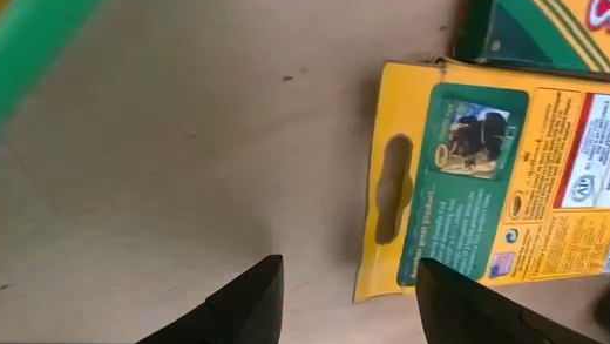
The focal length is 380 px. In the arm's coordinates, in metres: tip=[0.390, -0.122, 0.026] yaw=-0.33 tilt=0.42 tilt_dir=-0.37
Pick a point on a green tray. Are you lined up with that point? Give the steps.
Green tray: pixel (28, 33)
Spot straight below the gripper: (313, 240)
Gap right in the image ≈ -0.068 m
Gap up in the image ≈ 0.063 m
Image right, in the arm's axes = (cos(yaw), sin(yaw)) = (cos(-0.33), sin(-0.33)) = (0.946, -0.324)
Image up, in the arm's axes = (-sin(yaw), cos(yaw)) = (0.324, 0.946)
Move = gap right × image right + gap up × image up = -0.068 × (0.946, -0.324) + 0.063 × (0.324, 0.946) = (-0.044, 0.082) m
New position = tip + move = (0.390, -0.122) + (-0.044, 0.082) = (0.346, -0.040) m
Distance to move = √((-0.044)² + 0.082²) = 0.093 m
Lined up (within 0.02 m)? 0.093 ≥ 0.02, so no
